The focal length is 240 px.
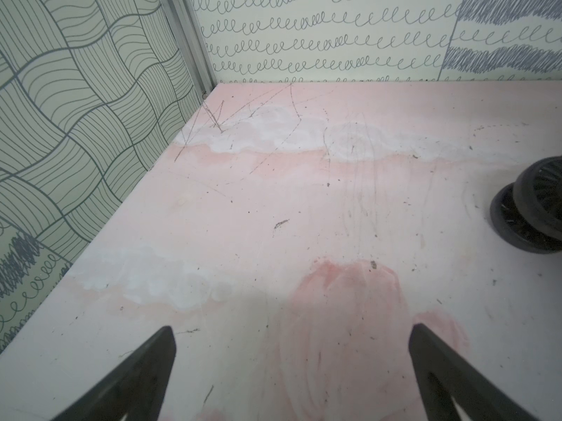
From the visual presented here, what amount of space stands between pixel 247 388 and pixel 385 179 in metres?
0.190

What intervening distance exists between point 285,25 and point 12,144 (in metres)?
0.349

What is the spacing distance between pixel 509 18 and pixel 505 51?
3.8 centimetres

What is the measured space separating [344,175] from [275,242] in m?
0.094

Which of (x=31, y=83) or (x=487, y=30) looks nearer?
(x=31, y=83)

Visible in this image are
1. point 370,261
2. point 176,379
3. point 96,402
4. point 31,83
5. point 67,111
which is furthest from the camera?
point 67,111

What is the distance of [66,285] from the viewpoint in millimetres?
204

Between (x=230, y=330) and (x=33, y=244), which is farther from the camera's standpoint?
(x=33, y=244)

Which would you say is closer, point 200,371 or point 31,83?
point 200,371

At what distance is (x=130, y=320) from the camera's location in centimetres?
17.7

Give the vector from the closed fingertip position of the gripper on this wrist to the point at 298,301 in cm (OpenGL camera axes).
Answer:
(0.8, -1.1, -7.0)

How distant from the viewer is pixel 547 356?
0.125m

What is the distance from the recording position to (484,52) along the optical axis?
1.016 feet

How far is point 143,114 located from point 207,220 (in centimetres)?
23.5

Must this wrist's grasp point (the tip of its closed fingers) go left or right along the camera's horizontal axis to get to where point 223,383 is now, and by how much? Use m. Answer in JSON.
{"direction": "left", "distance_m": 0.039}

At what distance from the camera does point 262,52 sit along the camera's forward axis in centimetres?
38.6

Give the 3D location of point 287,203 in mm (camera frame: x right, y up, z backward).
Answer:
(7, 6, -220)

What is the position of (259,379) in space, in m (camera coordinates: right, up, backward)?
(-0.012, -0.093, -0.142)

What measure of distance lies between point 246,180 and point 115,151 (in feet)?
0.661

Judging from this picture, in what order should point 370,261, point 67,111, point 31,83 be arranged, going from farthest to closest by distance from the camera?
point 67,111, point 31,83, point 370,261

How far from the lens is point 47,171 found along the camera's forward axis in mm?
259

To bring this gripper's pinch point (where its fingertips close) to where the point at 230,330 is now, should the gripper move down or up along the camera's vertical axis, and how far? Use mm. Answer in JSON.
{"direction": "down", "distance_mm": 26}

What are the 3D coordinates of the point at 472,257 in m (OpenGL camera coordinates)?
(0.138, -0.032, -0.164)

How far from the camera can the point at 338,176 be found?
0.232 metres

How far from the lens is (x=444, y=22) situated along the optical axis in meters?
0.300

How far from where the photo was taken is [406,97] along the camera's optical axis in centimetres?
30.2

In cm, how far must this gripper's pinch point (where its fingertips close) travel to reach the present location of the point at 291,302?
7.1
